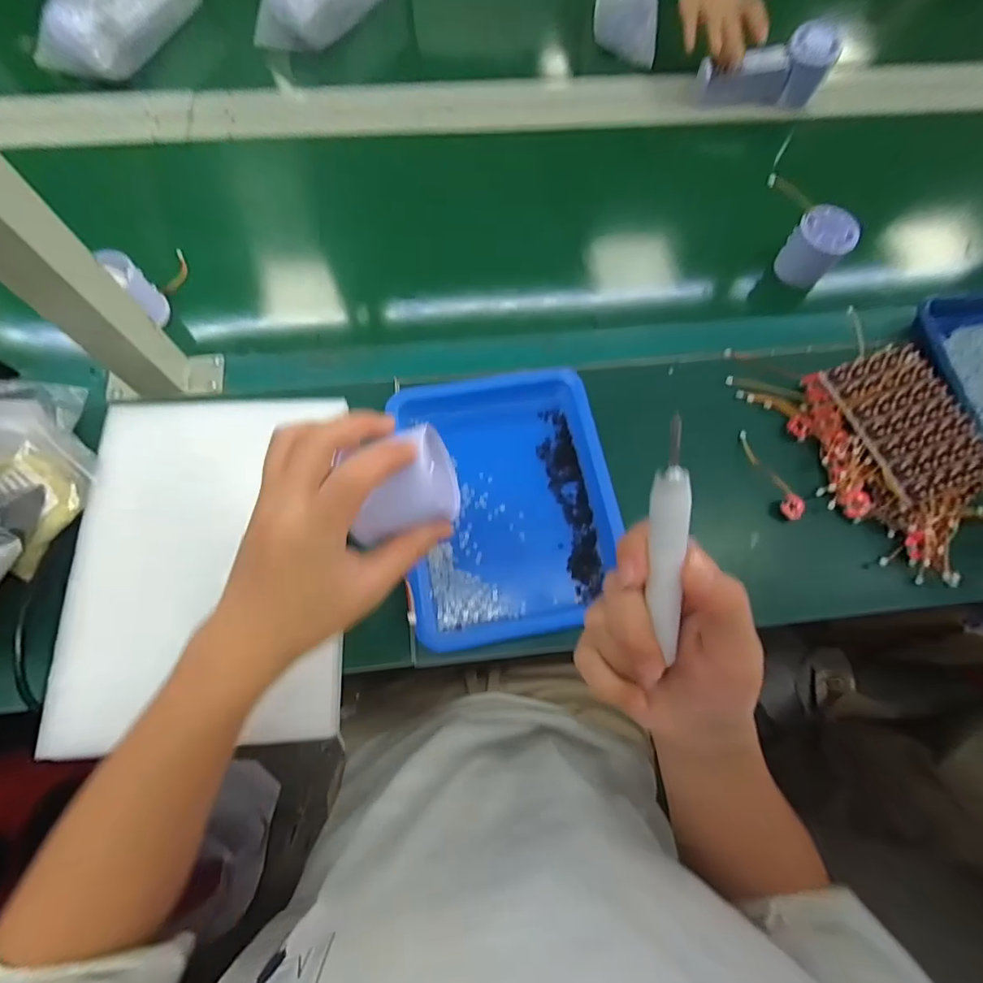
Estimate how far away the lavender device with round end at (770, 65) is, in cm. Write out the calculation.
Edge pixels: (700, 98), (841, 48)
Actual size ≈ 18.1 cm
Size in pixels = √((841 - 700)² + (98 - 48)²) = 150 px
Focal length ≈ 480 px
Depth = focal length × actual size / size in pixels = 480 × 18.1 / 150 = 57.9 cm
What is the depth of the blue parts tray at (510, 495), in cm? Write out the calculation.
Edge pixels: (486, 377), (521, 639)
Actual size ≈ 22.0 cm
Size in pixels = √((521 - 486)² + (639 - 377)²) = 264 px
Depth = focal length × actual size / size in pixels = 480 × 22.0 / 264 = 40.0 cm
